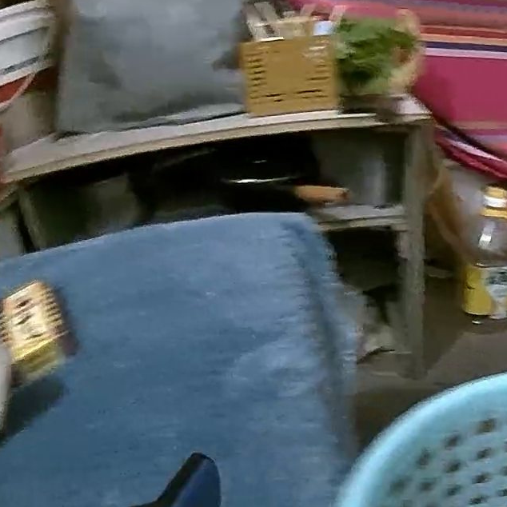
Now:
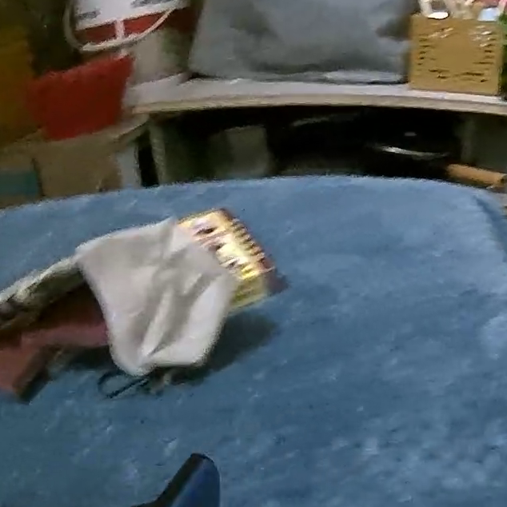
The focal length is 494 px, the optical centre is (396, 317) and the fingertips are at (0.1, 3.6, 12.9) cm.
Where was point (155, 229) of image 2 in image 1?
out of view
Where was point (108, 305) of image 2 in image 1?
out of view
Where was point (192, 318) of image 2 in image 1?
out of view
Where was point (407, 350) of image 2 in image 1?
[156, 399]
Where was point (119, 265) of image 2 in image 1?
out of view
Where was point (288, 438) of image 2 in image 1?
[53, 493]
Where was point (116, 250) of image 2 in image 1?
out of view
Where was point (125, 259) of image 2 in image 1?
out of view
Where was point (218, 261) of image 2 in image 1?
[7, 337]
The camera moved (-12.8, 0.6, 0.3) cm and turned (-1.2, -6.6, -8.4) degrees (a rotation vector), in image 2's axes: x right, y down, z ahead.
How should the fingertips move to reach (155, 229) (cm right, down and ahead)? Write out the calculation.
Same point in image 1: out of view, so can't triangulate
Estimated depth ≈ 24.8 cm
Right of the camera ≈ -13.4 cm
Down from the camera ≈ -4.9 cm
From the fingertips = (right, down, depth) - fingertips = (-13.4, -4.9, 24.8) - (0.1, 3.6, 12.9) = (-13.5, -8.5, 11.9) cm
Would the fingertips close on that exact spot? no
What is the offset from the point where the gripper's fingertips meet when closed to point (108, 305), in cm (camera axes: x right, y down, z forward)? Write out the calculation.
Same point in image 1: out of view, so can't triangulate
Estimated depth ≈ 23.6 cm
Right of the camera ≈ -15.7 cm
Down from the camera ≈ -0.7 cm
From the fingertips = (right, down, depth) - fingertips = (-15.7, -0.7, 23.6) - (0.1, 3.6, 12.9) = (-15.8, -4.3, 10.7) cm
Would the fingertips close on that exact spot? no
